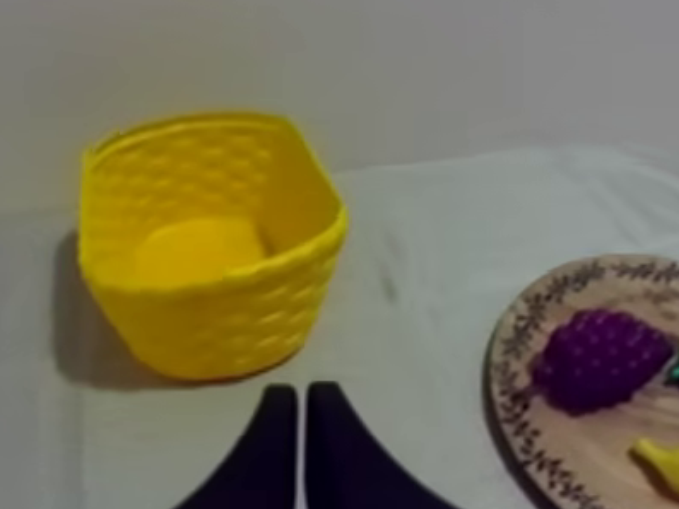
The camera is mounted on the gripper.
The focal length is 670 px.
depth excess of the basket near column 206, row 245 over the board near column 515, row 391: 0.138 m
